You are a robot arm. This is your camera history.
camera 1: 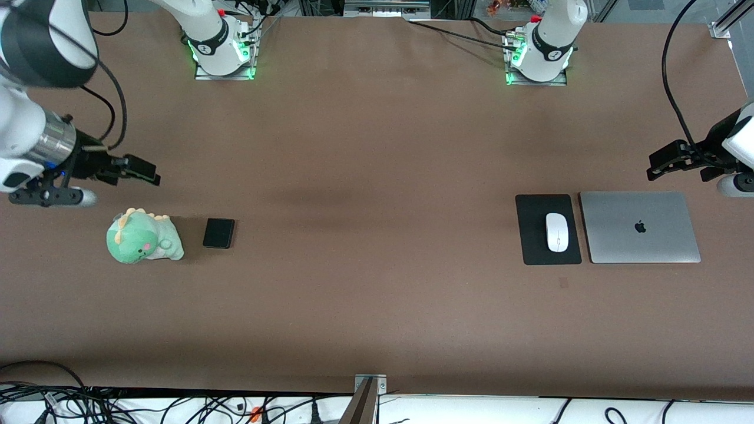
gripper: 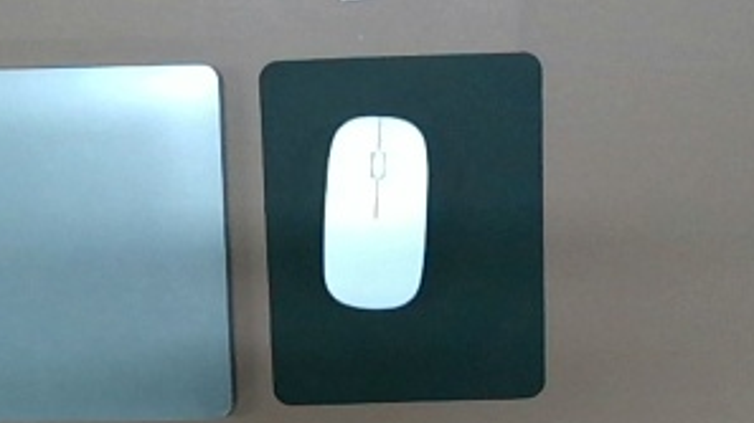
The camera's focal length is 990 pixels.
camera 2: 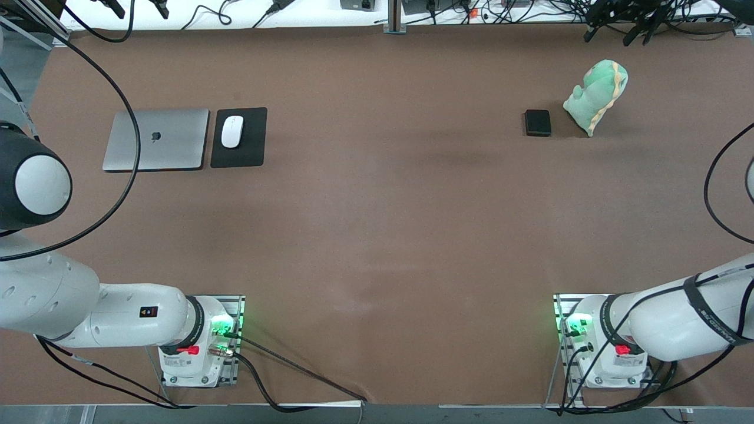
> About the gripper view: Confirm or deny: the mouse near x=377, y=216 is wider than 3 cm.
yes
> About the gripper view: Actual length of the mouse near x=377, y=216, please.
Estimated 11.3 cm.
